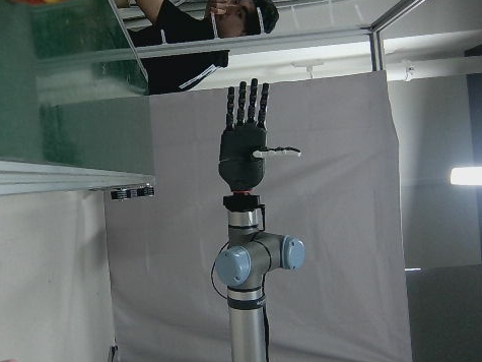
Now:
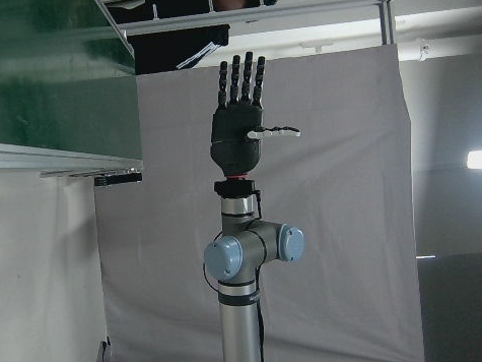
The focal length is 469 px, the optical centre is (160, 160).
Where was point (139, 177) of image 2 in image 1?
[151, 191]
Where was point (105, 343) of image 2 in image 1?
[113, 348]
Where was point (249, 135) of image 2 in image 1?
[254, 154]
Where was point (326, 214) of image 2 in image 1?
[321, 227]
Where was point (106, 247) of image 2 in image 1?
[115, 257]
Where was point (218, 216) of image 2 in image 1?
[225, 228]
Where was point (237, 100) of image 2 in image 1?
[244, 122]
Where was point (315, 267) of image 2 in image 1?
[311, 277]
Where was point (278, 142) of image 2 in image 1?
[280, 161]
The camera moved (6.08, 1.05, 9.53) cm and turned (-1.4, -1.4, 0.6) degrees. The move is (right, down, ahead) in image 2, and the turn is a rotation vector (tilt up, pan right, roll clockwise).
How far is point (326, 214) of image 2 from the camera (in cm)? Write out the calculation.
In image 1: (321, 227)
Lens distortion: small
Without the rotation = (321, 227) rotated by (1.4, 1.4, -0.6) degrees = (334, 214)
Disparity in x = 334 - 326 = 8 px, too small to triangulate
Estimated depth ≈ 135.8 cm
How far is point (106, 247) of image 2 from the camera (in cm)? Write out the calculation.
In image 1: (115, 257)
Lens distortion: small
Without the rotation = (115, 257) rotated by (1.4, 1.4, -0.6) degrees = (128, 245)
Disparity in x = 128 - 106 = 22 px
Pixels from centre = 128 - 160 = -32 px
Depth = (focal length · move right - pixels from centre · move ahead) / disparity = (469 · 6.08 - (-32) · 9.53) / 22 = (2851.52 - (-304.96)) / 22 = 3156.48 / 22 = 143.5 cm
